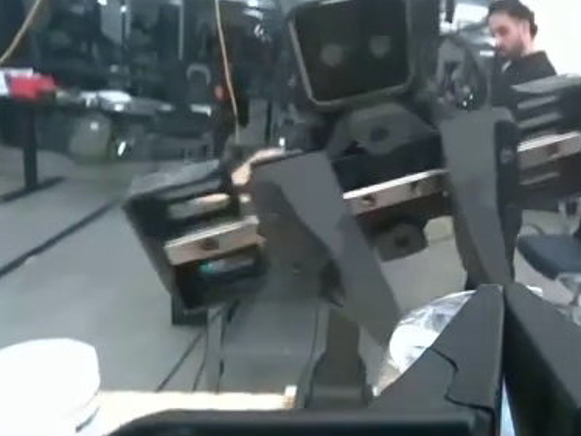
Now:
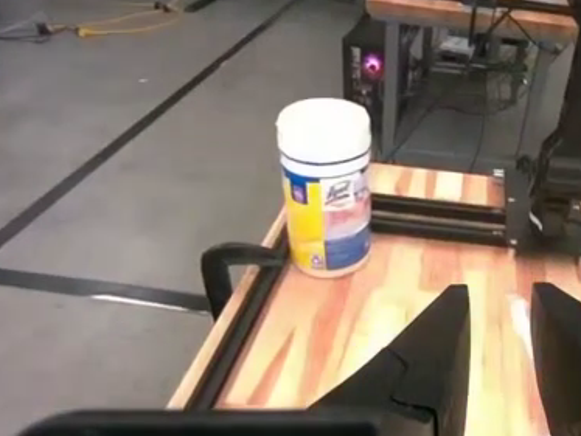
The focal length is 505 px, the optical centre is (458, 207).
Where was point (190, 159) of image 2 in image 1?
out of view
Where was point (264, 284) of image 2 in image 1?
out of view
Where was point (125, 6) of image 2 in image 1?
out of view
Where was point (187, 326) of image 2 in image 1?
out of view
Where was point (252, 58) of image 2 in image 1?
[70, 252]
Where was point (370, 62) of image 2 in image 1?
hidden
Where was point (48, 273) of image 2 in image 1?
out of view
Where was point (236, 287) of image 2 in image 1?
out of view
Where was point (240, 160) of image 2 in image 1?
hidden
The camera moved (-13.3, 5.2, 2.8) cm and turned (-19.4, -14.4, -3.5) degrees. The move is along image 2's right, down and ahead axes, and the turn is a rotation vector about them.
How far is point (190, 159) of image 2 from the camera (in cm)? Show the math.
Match in image 1: out of view, so can't triangulate
Depth ≈ 235.2 cm
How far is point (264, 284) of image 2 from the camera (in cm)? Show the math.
Match in image 1: out of view, so can't triangulate
Depth ≈ 62.6 cm
